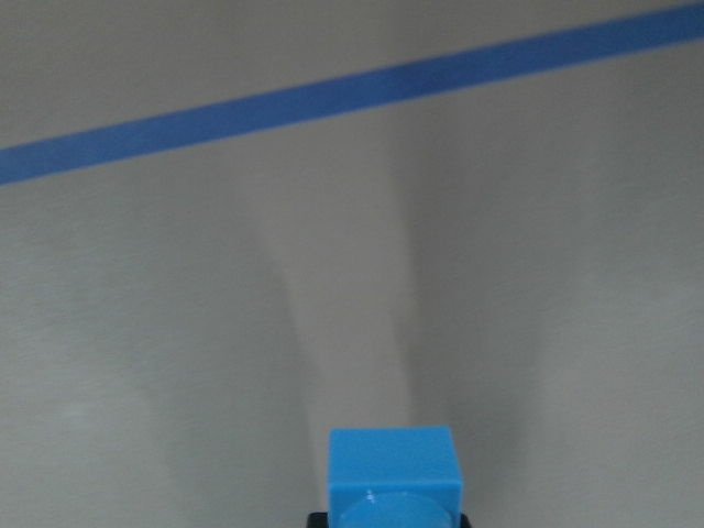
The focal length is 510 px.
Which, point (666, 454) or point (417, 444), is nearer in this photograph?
point (417, 444)

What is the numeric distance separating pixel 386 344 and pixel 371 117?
3.14 inches

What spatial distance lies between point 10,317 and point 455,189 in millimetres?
158

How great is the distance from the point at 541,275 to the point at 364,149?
76mm

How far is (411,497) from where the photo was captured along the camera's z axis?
12.4cm

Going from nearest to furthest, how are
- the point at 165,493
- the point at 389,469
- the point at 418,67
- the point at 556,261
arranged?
the point at 389,469 → the point at 418,67 → the point at 556,261 → the point at 165,493

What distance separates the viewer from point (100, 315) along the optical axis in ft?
0.58

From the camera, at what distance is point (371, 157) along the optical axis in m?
0.16

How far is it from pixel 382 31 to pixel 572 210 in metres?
0.09

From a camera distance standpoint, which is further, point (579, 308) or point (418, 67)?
point (579, 308)

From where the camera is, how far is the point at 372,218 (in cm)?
16.9

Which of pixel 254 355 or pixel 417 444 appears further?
pixel 254 355

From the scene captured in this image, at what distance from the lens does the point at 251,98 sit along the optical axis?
0.504ft

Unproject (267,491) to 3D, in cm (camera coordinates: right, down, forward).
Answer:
(-3.4, 9.1, 20.7)

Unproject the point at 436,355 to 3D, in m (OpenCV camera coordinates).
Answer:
(0.031, 0.033, 0.188)

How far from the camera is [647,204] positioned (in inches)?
6.78

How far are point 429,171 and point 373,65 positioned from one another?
3.7 centimetres

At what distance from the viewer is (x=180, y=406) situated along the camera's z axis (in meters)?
0.19

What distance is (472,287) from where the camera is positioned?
0.589ft

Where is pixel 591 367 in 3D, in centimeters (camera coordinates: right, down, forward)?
(9.0, 3.8, 19.3)

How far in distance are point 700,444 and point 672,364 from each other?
43 mm

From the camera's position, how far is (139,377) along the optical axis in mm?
186

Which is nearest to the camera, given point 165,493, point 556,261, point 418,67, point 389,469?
point 389,469
